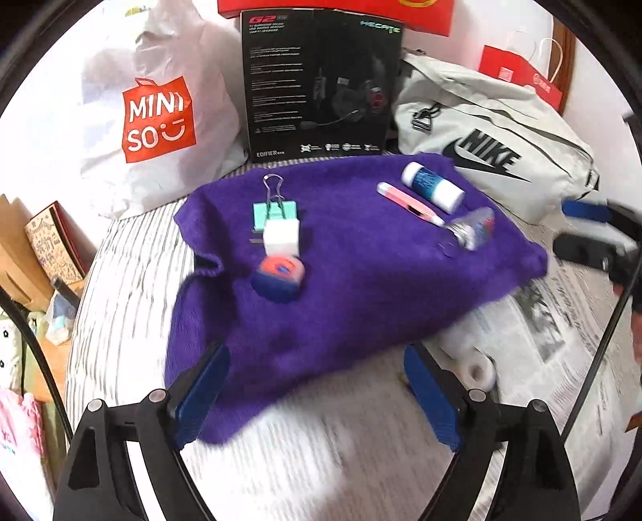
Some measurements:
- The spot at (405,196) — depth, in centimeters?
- 26.2 centimeters
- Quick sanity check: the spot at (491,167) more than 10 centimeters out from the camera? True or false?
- true
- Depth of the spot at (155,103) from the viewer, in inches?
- 6.0 inches
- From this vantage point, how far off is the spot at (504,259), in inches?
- 8.7 inches
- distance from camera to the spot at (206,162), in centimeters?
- 25.4 centimeters
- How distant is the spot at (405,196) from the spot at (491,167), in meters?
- 0.166 meters
